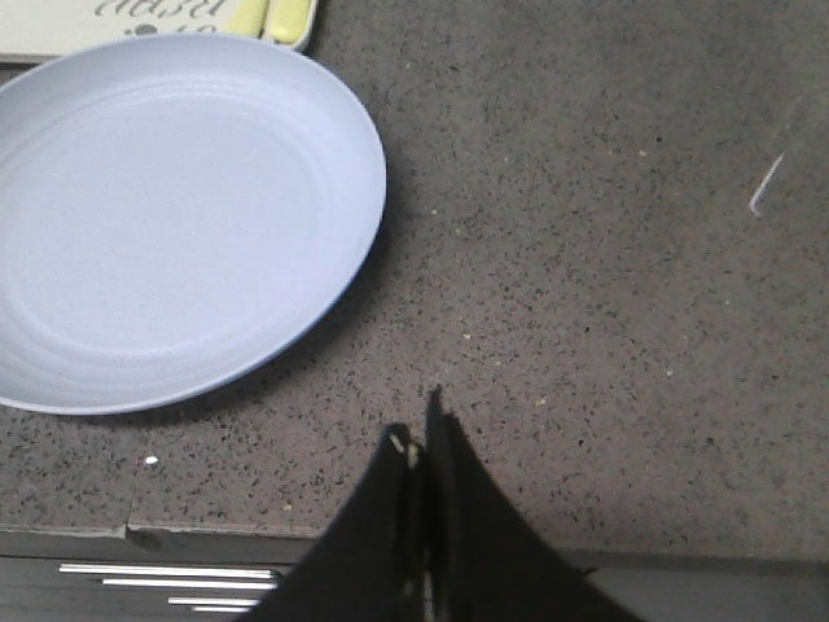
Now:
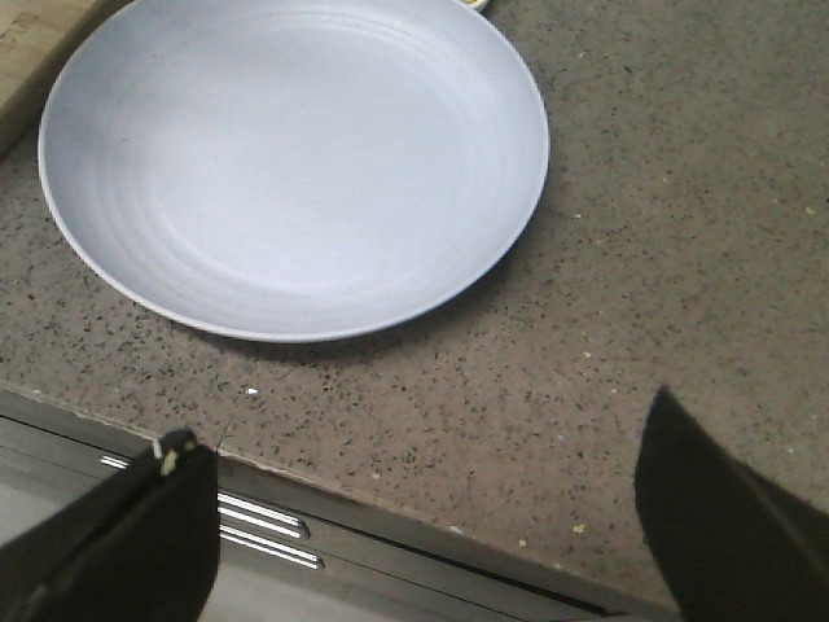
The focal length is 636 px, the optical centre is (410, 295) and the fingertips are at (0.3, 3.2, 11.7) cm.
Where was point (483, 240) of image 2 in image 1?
[345, 256]
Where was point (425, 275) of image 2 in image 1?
[298, 303]
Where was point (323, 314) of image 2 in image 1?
[205, 366]
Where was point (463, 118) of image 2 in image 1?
[307, 150]
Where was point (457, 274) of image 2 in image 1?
[326, 294]
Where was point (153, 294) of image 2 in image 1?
[29, 394]
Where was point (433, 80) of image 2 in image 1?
[272, 122]
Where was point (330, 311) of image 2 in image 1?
[213, 362]
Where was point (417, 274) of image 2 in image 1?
[291, 304]
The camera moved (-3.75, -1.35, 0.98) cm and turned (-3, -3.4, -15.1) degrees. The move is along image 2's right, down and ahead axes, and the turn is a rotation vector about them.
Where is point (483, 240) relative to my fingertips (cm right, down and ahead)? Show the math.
Match in image 1: (345, 256)
Lens distortion: small
Without the rotation = (345, 256) rotated by (3, 3.4, 15.1) degrees = (399, 212)
Shift in x = 399 - 483 = -84 px
Pixels from centre = 399 - 410 = -11 px
Depth = (focal length * move right - pixels from centre * move ahead) / shift = (636 * (-3.75) - (-11) * 0.98) / (-84) = (-2385 - (-10.78)) / (-84) = -2374.22 / (-84) = 28.3 cm
Right of the camera = (x - centre x) * depth / focal length = (483 - 410) * 28.3 / 636 = 3.2 cm
Down from the camera = (y - centre y) * depth / focal length = (240 - 295) * 28.3 / 636 = -2.4 cm
Offset = (right, down, depth) - fingertips = (3.2, -2.4, 28.3) - (0.3, 3.2, 11.7) = (2.9, -5.6, 16.6) cm
Is that point where the fingertips would close? no
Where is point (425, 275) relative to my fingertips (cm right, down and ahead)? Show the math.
Match in image 1: (298, 303)
Lens distortion: small
Without the rotation = (298, 303) rotated by (3, 3.4, 15.1) degrees = (342, 246)
Shift in x = 342 - 425 = -83 px
Pixels from centre = 342 - 410 = -68 px
Depth = (focal length * move right - pixels from centre * move ahead) / shift = (636 * (-3.75) - (-68) * 0.98) / (-83) = (-2385 - (-66.64)) / (-83) = -2318.36 / (-83) = 27.9 cm
Right of the camera = (x - centre x) * depth / focal length = (425 - 410) * 27.9 / 636 = 0.7 cm
Down from the camera = (y - centre y) * depth / focal length = (275 - 295) * 27.9 / 636 = -0.9 cm
Offset = (right, down, depth) - fingertips = (0.7, -0.9, 27.9) - (0.3, 3.2, 11.7) = (0.4, -4.1, 16.2) cm
Is that point where the fingertips would close? no
